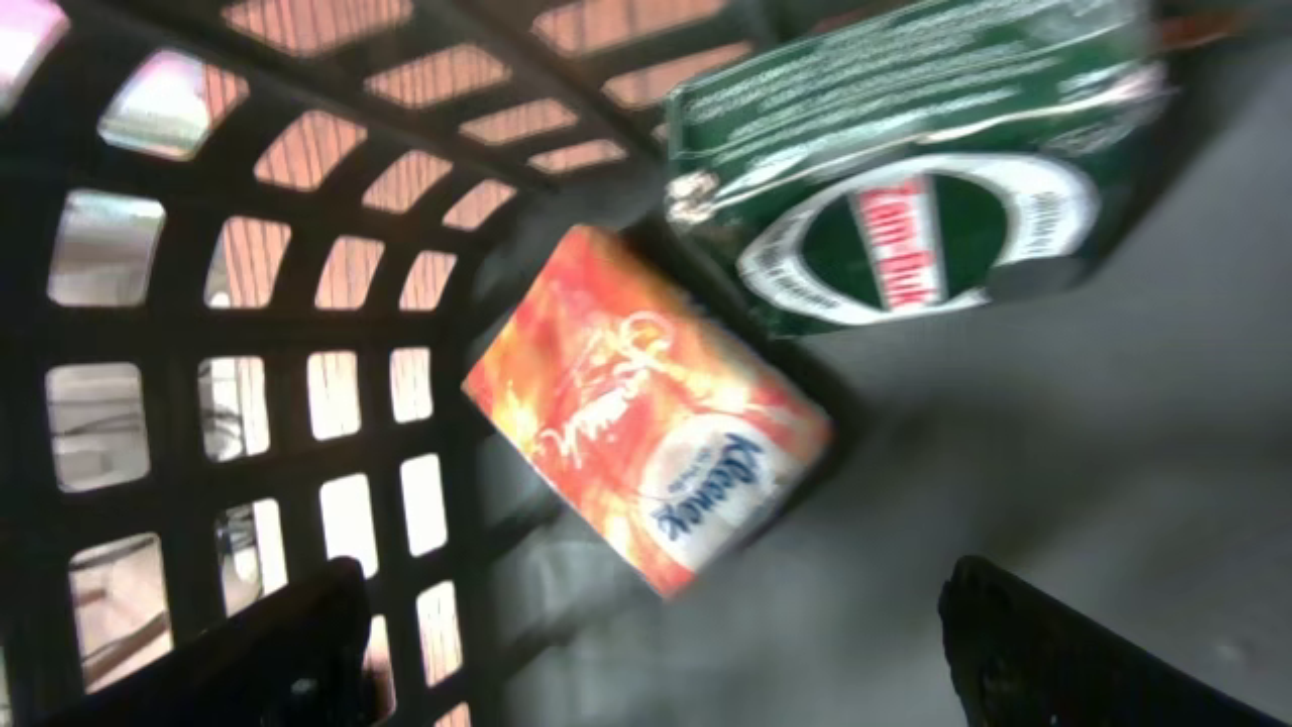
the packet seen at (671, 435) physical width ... 7 centimetres
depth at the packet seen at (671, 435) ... 14 centimetres
